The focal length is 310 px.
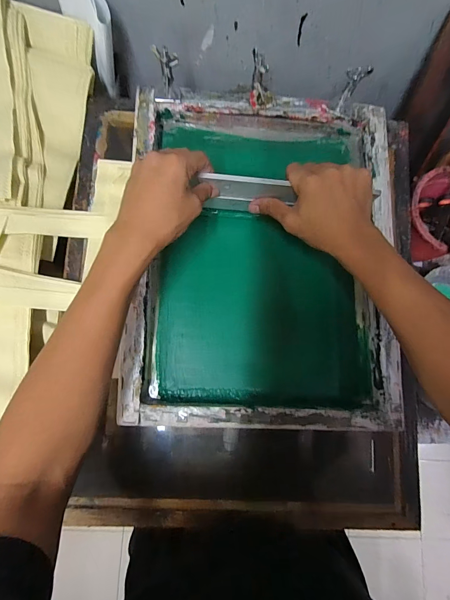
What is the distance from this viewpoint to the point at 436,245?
1.599 feet

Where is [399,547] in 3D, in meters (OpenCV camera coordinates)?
(0.704, 1.000, 1.237)

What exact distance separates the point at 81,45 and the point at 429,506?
177.1 cm

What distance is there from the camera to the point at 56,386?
256 millimetres

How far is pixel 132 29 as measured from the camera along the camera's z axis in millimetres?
481

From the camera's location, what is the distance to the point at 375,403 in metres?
0.40

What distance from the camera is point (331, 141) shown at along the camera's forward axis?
469 millimetres

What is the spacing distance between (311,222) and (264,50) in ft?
1.16

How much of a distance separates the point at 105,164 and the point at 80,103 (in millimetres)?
109

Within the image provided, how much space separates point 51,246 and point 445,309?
1.605ft

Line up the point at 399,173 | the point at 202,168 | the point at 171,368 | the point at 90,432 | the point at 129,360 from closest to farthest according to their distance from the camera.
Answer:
the point at 90,432 → the point at 202,168 → the point at 129,360 → the point at 171,368 → the point at 399,173

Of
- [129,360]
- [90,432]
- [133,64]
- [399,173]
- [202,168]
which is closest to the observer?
[90,432]

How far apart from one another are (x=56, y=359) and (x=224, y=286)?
23.7 cm

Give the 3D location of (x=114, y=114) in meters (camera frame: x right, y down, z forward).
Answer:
(-0.165, -0.279, 0.459)

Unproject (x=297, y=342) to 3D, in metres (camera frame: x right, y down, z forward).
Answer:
(0.103, 0.061, 0.438)

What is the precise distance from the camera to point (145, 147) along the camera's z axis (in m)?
0.41

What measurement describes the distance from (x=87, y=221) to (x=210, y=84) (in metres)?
0.36

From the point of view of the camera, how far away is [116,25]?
48.1cm

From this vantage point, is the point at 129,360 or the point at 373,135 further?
the point at 373,135

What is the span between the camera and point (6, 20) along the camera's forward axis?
0.42 metres

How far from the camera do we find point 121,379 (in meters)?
0.37
